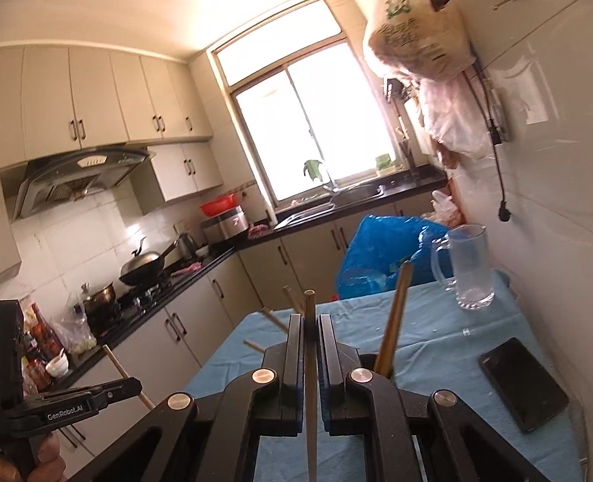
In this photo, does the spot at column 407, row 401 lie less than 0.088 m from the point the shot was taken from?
yes
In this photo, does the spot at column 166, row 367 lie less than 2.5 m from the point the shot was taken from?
yes
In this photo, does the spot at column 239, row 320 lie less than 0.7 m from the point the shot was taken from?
no
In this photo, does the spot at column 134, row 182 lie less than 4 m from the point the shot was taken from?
yes
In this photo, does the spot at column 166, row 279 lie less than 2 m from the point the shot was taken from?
yes
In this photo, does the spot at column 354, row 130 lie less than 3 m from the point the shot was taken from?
yes
